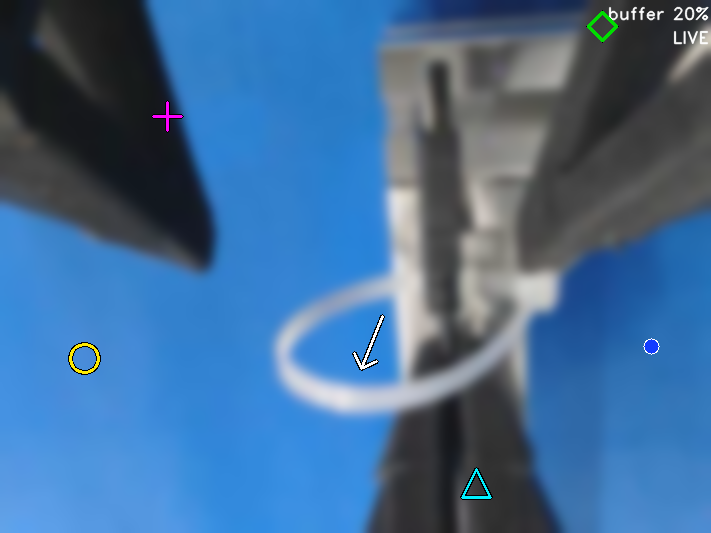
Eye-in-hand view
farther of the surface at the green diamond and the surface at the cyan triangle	The surface at the cyan triangle.
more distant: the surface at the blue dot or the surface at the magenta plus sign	The surface at the blue dot.
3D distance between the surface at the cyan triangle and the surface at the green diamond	8 cm.
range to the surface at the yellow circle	25 cm.
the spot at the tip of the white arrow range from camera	24 cm.
